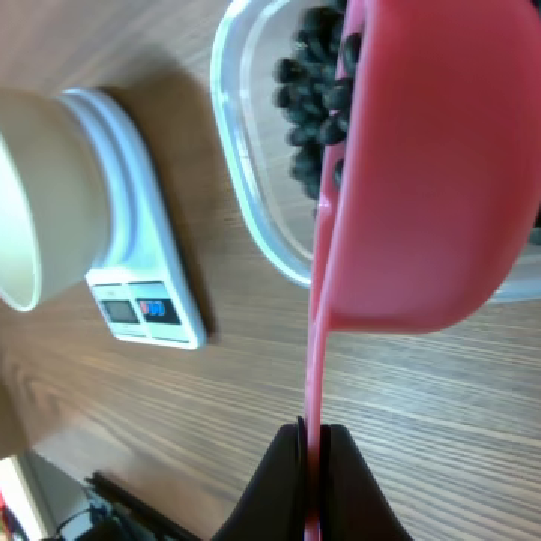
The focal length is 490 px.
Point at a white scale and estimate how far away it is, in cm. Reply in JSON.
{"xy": [134, 278], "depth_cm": 40.3}
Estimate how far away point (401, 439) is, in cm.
29.1
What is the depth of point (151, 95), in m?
0.348
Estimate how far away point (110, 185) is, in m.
0.349
